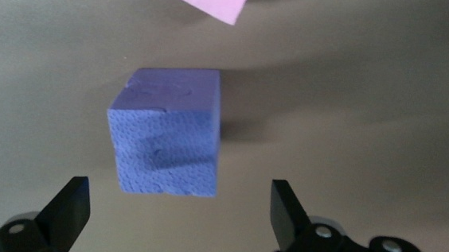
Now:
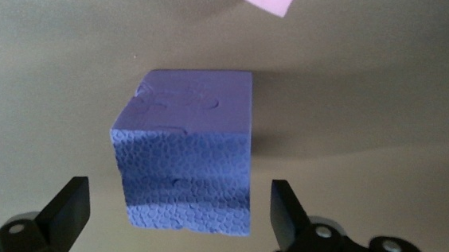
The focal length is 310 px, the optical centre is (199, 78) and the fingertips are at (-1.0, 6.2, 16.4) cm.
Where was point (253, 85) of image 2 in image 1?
[220, 80]
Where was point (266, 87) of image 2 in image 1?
[231, 82]
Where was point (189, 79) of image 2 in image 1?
[169, 75]
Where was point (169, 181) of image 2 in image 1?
[153, 152]
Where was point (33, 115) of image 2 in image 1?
[35, 108]
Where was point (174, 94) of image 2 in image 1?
[157, 85]
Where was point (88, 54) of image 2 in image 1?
[86, 55]
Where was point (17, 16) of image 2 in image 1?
[27, 23]
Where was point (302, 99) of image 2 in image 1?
[262, 92]
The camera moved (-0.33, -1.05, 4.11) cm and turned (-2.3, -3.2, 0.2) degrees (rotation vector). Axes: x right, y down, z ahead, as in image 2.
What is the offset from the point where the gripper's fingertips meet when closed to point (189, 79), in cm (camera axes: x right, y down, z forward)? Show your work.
Match in image 1: (169, 75)
Lens distortion: small
Corrected for the turn = (169, 75) rotated by (2.3, 3.2, -0.2) degrees = (186, 63)
Shift in y = 63 − 79 = -16 px
Pixels from centre = 63 − 78 = -15 px
Depth = (focal length × move down − pixels from centre × move ahead) / shift = (310 × (-1.05) − (-15) × 4.11) / (-16) = (-325.5 − (-61.65)) / (-16) = -263.85 / (-16) = 16.5 cm
Right of the camera = (x − centre x) × depth / focal length = (189 − 199) × 16.5 / 310 = -0.5 cm
Down from the camera = (y − centre y) × depth / focal length = (79 − 78) × 16.5 / 310 = 0.1 cm
Offset = (right, down, depth) − fingertips = (-0.5, 0.1, 16.5) − (-1.0, 6.2, 16.4) = (0.5, -6.1, 0.1) cm
If I closed now, would that point be between the fingertips? no
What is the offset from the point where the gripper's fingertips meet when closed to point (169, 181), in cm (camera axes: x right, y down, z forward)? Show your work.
Match in image 1: (153, 152)
Lens distortion: small
Corrected for the turn = (153, 152) rotated by (2.3, 3.2, -0.2) degrees = (171, 139)
Shift in y = 139 − 181 = -42 px
Pixels from centre = 139 − 78 = 61 px
Depth = (focal length × move down − pixels from centre × move ahead) / shift = (310 × (-1.05) − 61 × 4.11) / (-42) = (-325.5 − 250.71) / (-42) = -576.21 / (-42) = 13.7 cm
Right of the camera = (x − centre x) × depth / focal length = (169 − 199) × 13.7 / 310 = -1.3 cm
Down from the camera = (y − centre y) × depth / focal length = (181 − 78) × 13.7 / 310 = 4.6 cm
Offset = (right, down, depth) − fingertips = (-1.3, 4.6, 13.7) − (-1.0, 6.2, 16.4) = (-0.3, -1.6, -2.7) cm
If I closed now, would that point be between the fingertips? no
